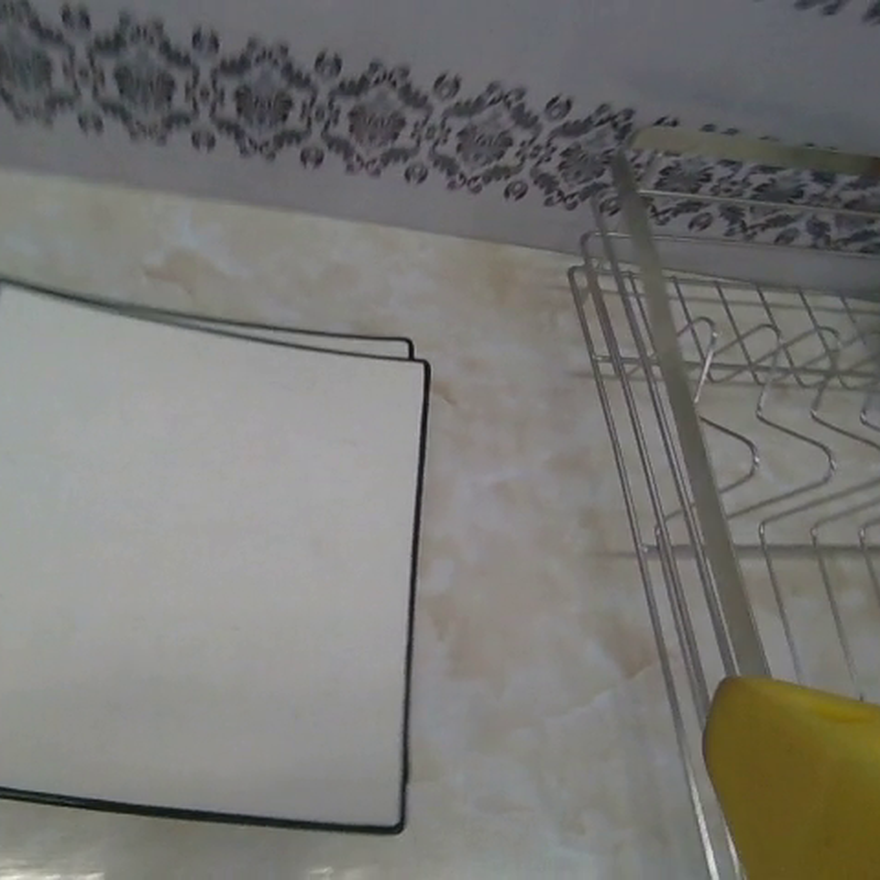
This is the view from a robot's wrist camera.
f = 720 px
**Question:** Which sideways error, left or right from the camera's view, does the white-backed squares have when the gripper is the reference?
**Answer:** left

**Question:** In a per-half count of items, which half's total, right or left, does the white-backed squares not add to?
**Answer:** right

